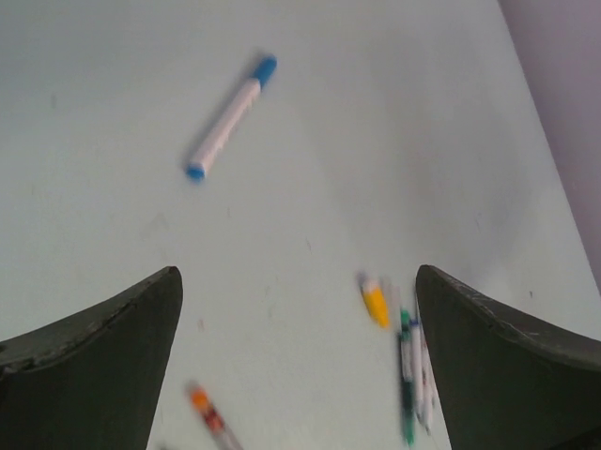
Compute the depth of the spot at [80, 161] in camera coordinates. Around 23.7 cm.
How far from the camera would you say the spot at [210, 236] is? Around 27.5 cm.
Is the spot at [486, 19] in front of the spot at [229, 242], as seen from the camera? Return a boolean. False
